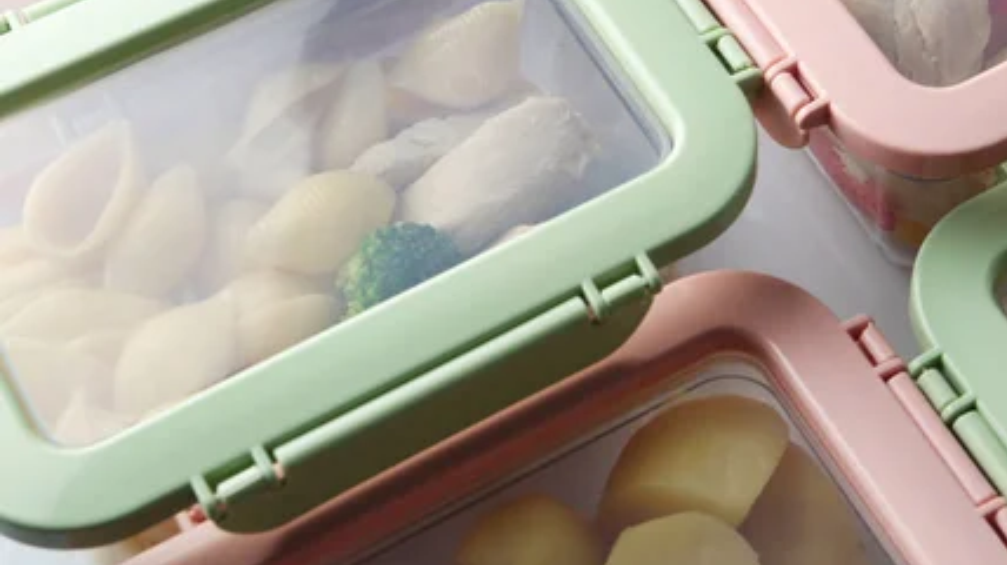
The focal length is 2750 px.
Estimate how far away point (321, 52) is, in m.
0.608
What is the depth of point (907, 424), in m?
0.578
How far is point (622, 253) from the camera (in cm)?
56.2
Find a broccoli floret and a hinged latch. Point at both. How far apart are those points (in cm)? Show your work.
Broccoli floret: at (394, 262), depth ≈ 56.9 cm
Hinged latch: at (742, 24), depth ≈ 60.4 cm
Gap in the image plane ≈ 8.8 cm
Depth gap = 60.4 - 56.9 = 3.5 cm
Total distance = √(gap in the image plane² + depth gap²) = √(8.8² + 3.5²) = 9.5 cm
